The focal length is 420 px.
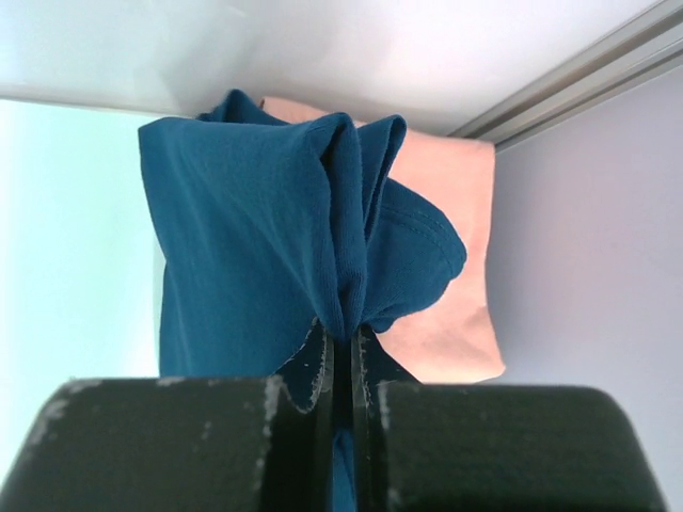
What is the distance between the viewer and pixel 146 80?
30.0cm

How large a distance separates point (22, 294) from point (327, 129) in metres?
0.30

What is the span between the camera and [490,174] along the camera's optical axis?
1.253 feet

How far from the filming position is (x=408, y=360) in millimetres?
339

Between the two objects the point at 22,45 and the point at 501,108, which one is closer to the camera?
the point at 22,45

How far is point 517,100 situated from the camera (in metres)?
0.34

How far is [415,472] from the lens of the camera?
32 millimetres

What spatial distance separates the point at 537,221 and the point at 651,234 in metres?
0.09

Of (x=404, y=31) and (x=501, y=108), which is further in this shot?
(x=501, y=108)

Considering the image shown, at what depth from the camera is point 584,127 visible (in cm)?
29.6

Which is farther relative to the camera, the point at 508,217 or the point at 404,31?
the point at 508,217

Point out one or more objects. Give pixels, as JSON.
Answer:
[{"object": "peach t-shirt", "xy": [470, 267]}]

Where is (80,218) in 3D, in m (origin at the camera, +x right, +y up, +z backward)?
(-0.209, 0.020, -0.329)

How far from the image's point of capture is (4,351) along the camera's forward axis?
0.30 meters

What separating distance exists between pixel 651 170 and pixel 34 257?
0.44 meters

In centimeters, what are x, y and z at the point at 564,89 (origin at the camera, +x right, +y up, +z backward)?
(16.5, 11.4, -29.9)

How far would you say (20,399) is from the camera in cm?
30.2

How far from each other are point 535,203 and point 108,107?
0.37m
